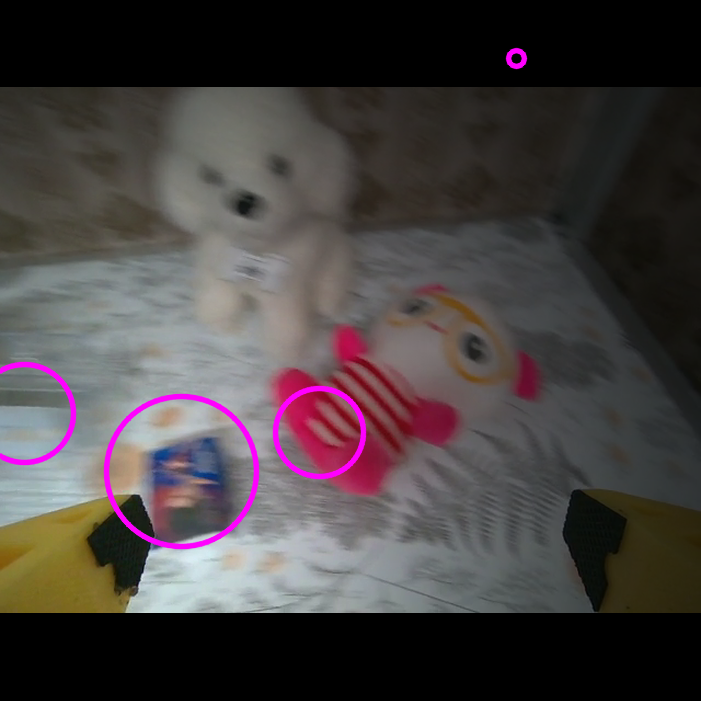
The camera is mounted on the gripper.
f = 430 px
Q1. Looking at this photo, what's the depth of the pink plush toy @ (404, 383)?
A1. 12.1 inches

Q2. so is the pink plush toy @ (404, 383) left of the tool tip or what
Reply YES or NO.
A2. NO

